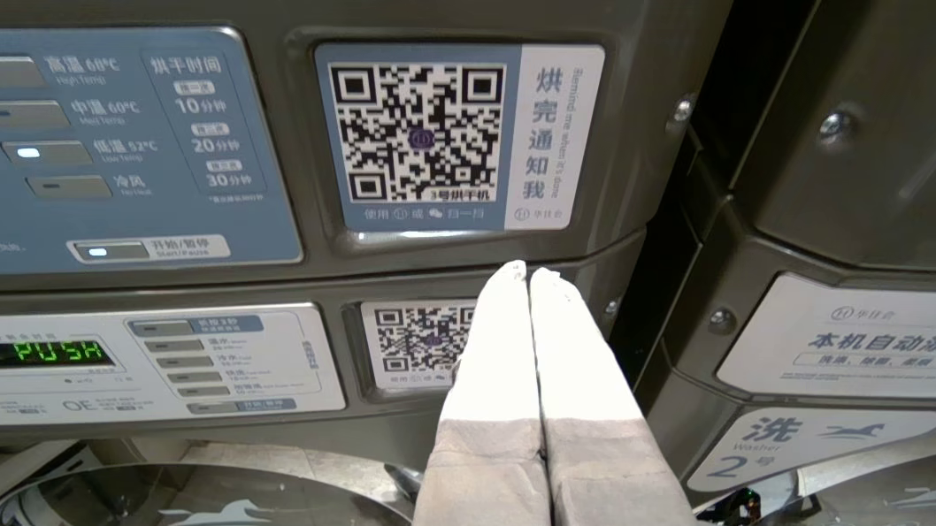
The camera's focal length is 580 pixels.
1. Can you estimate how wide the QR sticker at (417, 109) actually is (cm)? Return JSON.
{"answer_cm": 6}
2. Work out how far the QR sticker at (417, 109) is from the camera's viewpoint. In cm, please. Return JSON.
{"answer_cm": 21}
